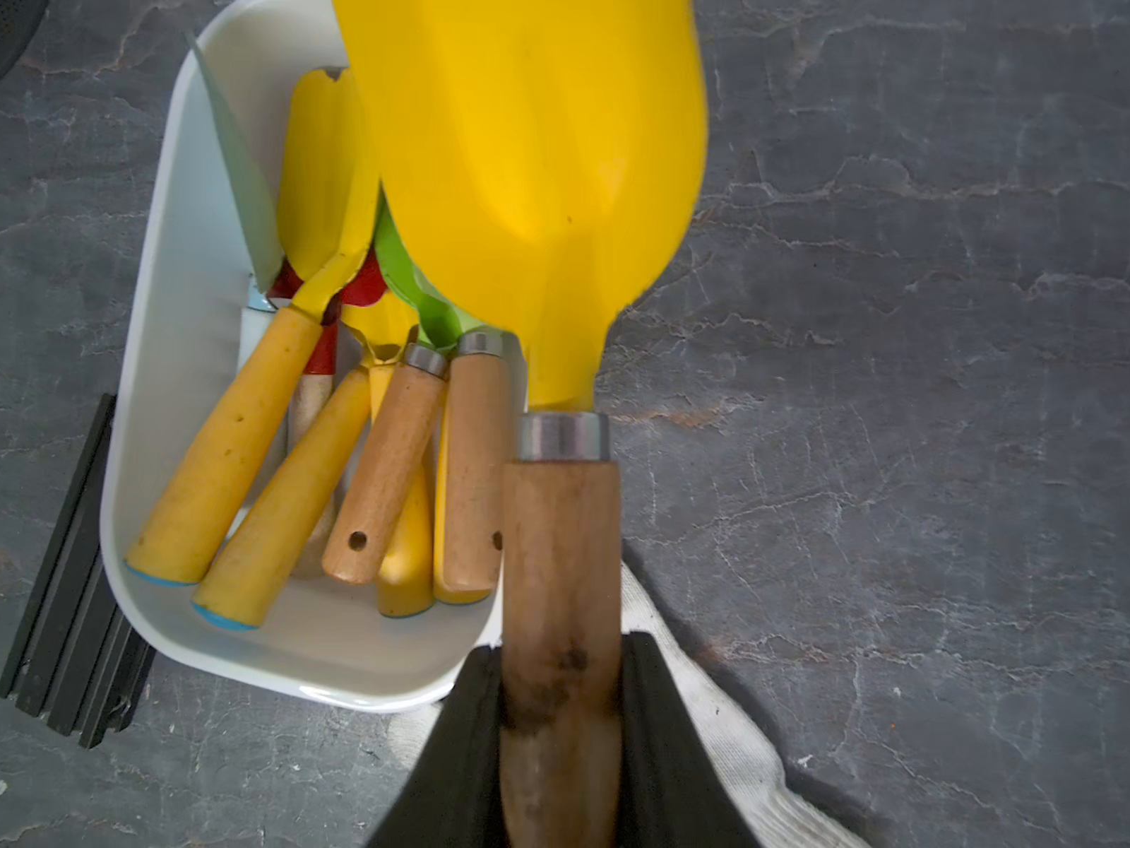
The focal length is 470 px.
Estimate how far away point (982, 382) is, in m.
0.205
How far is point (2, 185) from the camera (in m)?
0.277
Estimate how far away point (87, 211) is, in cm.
26.9
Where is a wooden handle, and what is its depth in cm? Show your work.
Position in the image: (561, 499)
Edge pixels: (502, 655), (619, 655)
Size in pixels = 619 - 502 = 117 px
Real size ≈ 1.9 cm
Distance from the camera = focal length · real size / size in pixels = 470 · 1.9 / 117 = 7.6 cm
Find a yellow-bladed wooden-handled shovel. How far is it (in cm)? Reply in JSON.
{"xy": [169, 555], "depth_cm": 16.6}
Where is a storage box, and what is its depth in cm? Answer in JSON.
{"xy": [325, 651], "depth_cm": 18.4}
